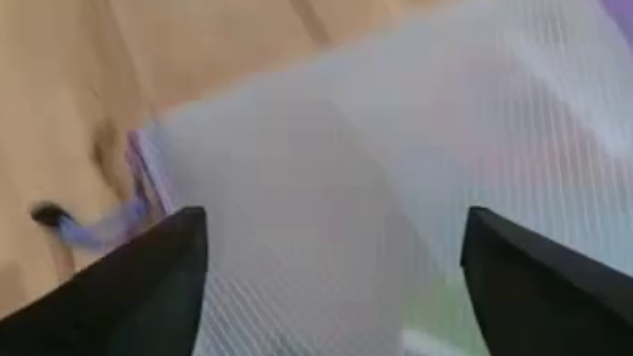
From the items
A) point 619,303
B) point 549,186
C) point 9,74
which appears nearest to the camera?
point 619,303

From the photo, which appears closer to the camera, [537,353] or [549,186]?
[537,353]

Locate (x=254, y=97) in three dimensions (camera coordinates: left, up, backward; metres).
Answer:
(0.030, 0.039, -0.279)

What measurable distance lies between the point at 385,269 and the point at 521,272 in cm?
15.1

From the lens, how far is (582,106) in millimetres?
237

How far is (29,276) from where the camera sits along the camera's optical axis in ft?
0.863

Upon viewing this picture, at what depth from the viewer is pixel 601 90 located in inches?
9.40

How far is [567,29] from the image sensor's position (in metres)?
0.253

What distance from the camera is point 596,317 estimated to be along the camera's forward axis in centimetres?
7.1

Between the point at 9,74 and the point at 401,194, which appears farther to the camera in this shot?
the point at 9,74

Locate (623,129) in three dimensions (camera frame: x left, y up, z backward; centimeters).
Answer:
(-11.9, 1.9, -23.1)

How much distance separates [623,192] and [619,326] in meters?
0.177

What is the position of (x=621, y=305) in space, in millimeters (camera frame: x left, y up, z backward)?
(-36, -15, -71)

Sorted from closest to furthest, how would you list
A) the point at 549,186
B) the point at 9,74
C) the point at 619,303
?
the point at 619,303 → the point at 549,186 → the point at 9,74

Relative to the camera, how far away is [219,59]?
306 millimetres

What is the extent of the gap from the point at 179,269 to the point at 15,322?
0.025 meters

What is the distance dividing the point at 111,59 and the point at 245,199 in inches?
5.03

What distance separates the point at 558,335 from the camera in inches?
3.10

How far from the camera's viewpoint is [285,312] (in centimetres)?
23.7

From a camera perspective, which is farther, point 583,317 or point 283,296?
point 283,296

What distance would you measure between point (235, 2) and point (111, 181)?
12.3 cm

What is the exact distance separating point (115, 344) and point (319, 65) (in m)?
0.230

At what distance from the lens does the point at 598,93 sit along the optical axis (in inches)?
9.38
